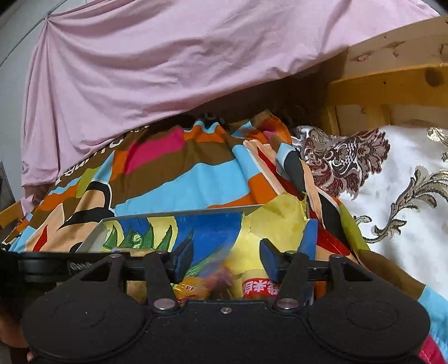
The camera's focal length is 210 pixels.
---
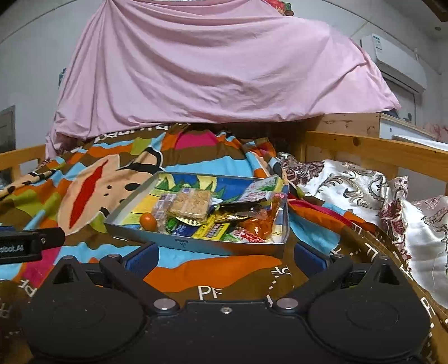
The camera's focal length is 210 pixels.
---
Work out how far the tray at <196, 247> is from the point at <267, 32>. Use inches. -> roughly 31.9 inches
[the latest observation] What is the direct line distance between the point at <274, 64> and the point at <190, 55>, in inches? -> Just about 13.3 inches.
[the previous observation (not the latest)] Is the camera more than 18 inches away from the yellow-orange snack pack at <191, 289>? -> no
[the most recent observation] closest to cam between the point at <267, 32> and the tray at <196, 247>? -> The tray at <196, 247> is in front.
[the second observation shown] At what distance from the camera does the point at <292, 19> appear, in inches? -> 24.1 inches.
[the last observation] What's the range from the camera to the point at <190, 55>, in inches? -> 28.1 inches.
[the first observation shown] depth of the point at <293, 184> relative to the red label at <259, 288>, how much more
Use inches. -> 5.7 inches, approximately.
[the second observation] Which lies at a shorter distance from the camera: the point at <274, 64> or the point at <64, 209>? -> Looks like the point at <64, 209>.
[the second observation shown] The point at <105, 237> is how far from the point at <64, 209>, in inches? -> The distance is about 6.3 inches.
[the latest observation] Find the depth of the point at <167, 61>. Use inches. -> The camera is 28.4 inches from the point at <167, 61>.
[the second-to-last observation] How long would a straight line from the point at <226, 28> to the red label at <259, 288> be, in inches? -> ~18.6 inches
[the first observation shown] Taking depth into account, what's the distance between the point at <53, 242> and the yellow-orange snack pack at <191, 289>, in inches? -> Around 13.7 inches, point to point.
